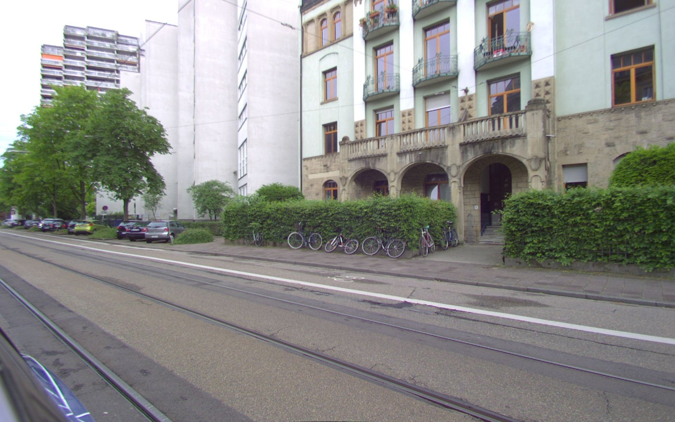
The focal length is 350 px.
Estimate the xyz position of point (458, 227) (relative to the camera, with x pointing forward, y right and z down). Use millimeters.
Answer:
(14845, 5347, 741)

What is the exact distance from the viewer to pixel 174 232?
2296cm

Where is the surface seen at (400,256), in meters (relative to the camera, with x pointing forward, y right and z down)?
(12.09, 2.36, 1.55)

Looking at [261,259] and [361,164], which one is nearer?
[261,259]

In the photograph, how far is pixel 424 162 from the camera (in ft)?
52.1

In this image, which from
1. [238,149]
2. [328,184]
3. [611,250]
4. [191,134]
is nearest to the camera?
[611,250]

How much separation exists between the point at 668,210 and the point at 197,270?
38.8 ft

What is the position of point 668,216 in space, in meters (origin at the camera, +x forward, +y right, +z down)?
(7.74, 7.42, 0.15)

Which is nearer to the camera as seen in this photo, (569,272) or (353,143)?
(569,272)

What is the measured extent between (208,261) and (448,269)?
835cm

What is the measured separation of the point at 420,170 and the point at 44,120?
42792 mm

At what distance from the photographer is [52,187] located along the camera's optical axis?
5008 cm

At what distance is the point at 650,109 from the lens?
40.7 feet

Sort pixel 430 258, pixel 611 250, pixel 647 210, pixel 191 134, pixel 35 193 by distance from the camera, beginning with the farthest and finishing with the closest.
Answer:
pixel 35 193
pixel 191 134
pixel 430 258
pixel 611 250
pixel 647 210

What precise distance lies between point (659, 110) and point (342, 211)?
38.2ft

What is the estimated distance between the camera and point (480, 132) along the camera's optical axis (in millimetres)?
14242

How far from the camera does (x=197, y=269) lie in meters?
10.6

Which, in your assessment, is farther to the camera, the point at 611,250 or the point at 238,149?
the point at 238,149

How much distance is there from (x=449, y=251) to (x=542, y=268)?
427cm

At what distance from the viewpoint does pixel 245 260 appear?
13.5 m

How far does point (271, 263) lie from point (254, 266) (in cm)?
135

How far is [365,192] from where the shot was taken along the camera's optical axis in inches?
784

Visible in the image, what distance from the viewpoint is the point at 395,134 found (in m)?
17.0
